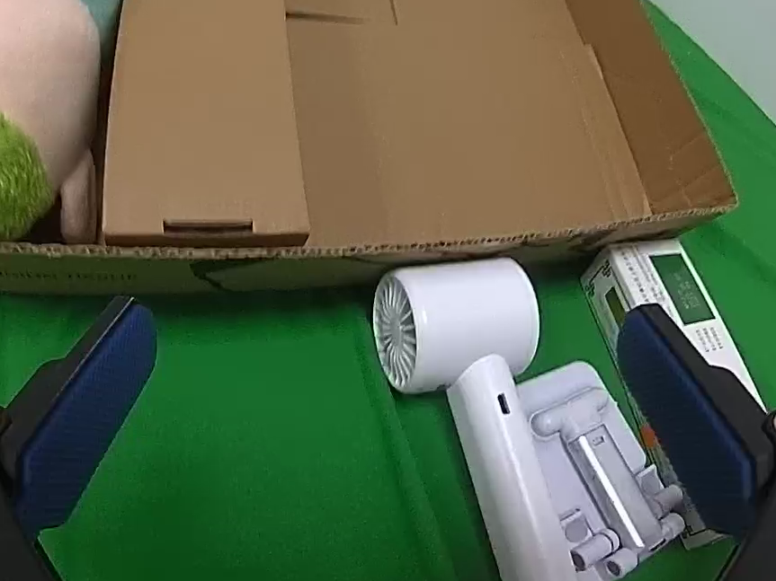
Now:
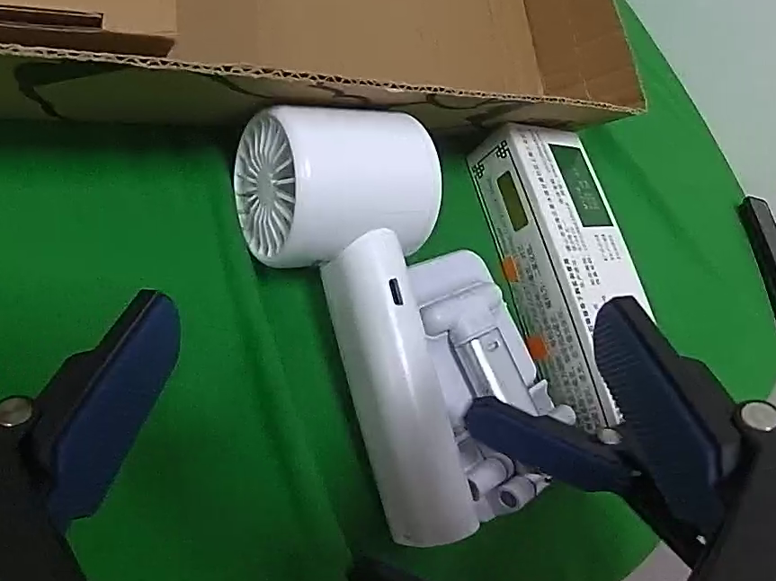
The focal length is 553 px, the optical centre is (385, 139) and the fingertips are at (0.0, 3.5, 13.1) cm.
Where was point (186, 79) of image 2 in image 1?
[322, 260]
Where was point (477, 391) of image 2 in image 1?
[586, 479]
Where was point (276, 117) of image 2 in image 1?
[398, 278]
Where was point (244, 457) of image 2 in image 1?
[386, 544]
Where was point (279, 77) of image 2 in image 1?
[393, 250]
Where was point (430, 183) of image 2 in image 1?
[529, 313]
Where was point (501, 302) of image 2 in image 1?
[610, 402]
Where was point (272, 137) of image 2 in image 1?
[397, 293]
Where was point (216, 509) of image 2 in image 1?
out of view
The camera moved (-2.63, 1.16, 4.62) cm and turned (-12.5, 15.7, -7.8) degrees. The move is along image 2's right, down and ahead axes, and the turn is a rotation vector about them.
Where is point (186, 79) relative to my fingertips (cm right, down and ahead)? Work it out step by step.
In image 1: (322, 260)
Lens distortion: too large to triangulate
Estimated depth ≈ 15.3 cm
Right of the camera ≈ -5.8 cm
Down from the camera ≈ -1.8 cm
Offset = (right, down, depth) - fingertips = (-5.8, -1.8, 15.3) - (0.0, 3.5, 13.1) = (-5.8, -5.3, 2.2) cm
Between the fingers? no
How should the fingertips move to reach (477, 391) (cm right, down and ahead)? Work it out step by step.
In image 1: (586, 479)
Lens distortion: too large to triangulate
Estimated depth ≈ 20.3 cm
Right of the camera ≈ 3.7 cm
Down from the camera ≈ 10.1 cm
Offset = (right, down, depth) - fingertips = (3.7, 10.1, 20.3) - (0.0, 3.5, 13.1) = (3.7, 6.6, 7.2) cm
Between the fingers? no
